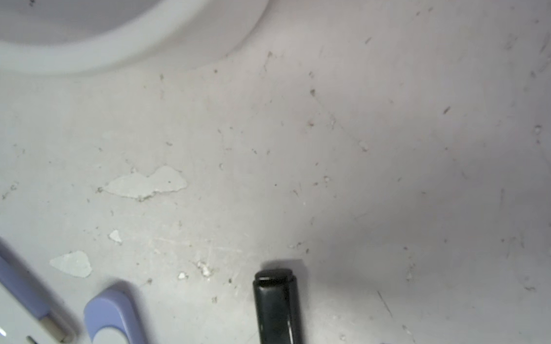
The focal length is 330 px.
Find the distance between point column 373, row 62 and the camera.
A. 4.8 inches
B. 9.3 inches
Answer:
A
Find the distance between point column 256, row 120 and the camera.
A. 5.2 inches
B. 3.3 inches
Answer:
A
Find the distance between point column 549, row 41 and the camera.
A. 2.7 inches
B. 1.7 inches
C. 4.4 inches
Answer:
C
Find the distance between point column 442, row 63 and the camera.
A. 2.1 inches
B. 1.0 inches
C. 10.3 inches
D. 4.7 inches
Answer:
D
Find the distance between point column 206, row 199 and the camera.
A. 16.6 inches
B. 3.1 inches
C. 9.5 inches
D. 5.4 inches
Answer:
D
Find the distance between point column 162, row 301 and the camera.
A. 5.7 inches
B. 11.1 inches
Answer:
A
